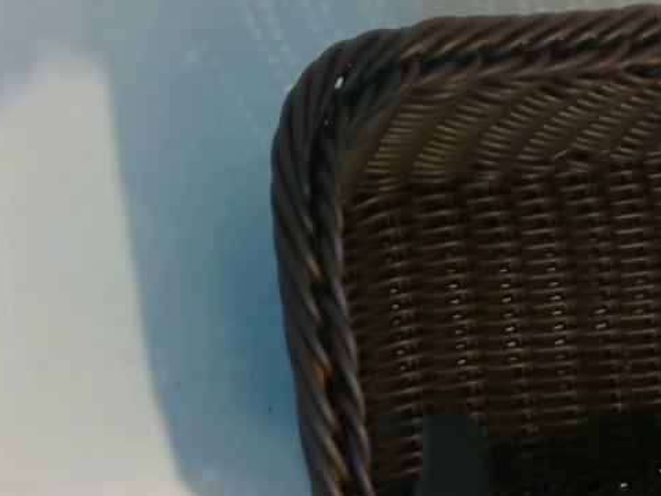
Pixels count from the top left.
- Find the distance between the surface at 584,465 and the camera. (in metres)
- 0.263 metres
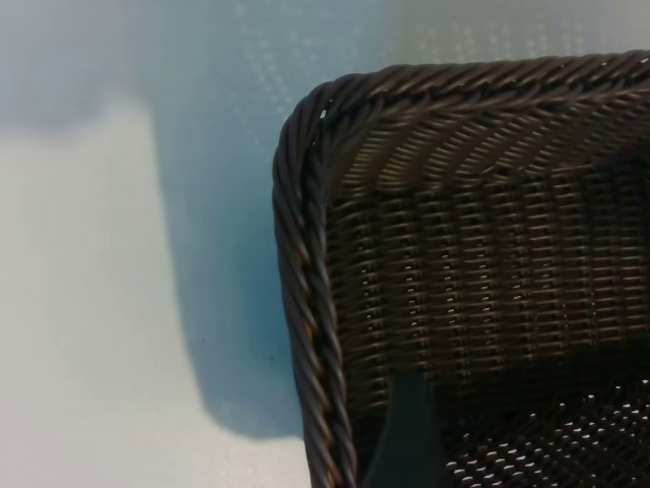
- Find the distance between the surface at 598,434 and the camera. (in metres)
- 0.267 metres
